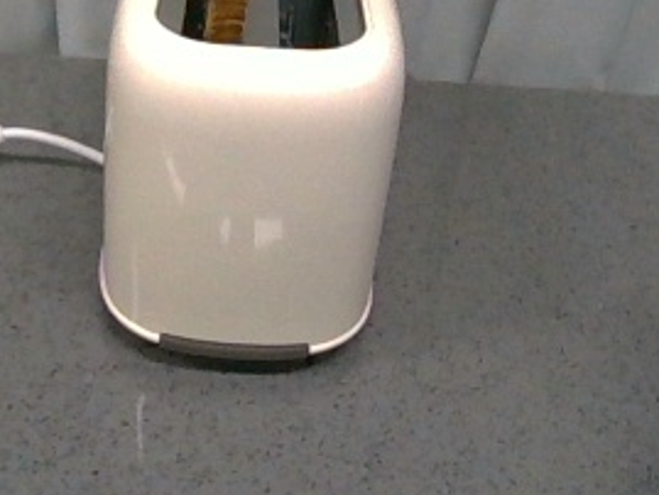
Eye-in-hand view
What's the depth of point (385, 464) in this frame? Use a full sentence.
In camera coordinates, point (385, 464) has a depth of 44.7 centimetres.
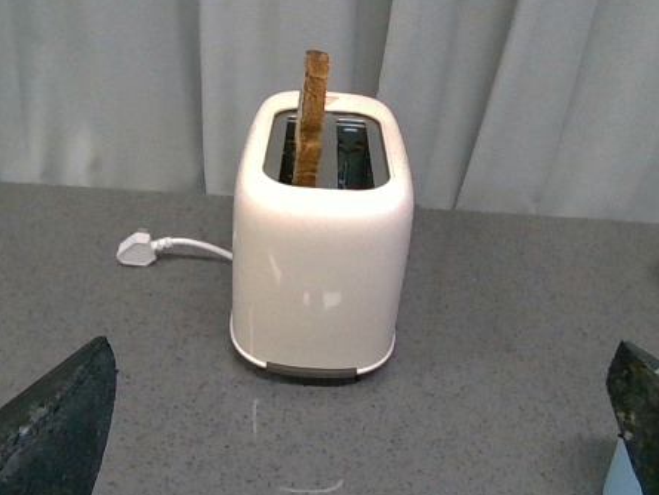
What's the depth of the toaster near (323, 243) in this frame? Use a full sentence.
In camera coordinates, the toaster near (323, 243) has a depth of 39.5 centimetres.
